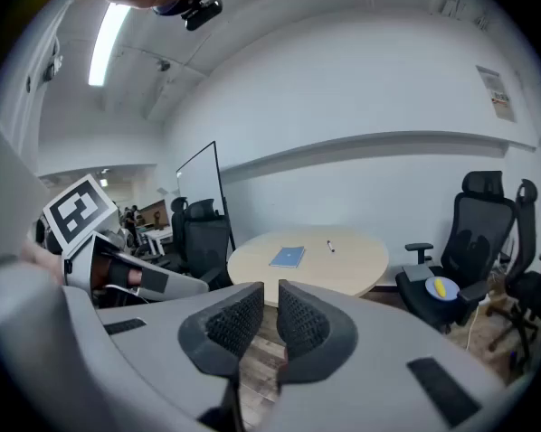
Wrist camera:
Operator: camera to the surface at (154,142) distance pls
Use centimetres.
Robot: 233.3 centimetres.
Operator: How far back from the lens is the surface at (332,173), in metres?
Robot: 1.156 metres.
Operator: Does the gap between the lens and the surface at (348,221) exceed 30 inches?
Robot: Yes.
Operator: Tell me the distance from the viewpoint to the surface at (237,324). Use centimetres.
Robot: 7.1 centimetres.
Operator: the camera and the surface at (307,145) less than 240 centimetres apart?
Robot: Yes.
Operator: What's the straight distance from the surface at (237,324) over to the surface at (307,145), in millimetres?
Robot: 1303 millimetres.
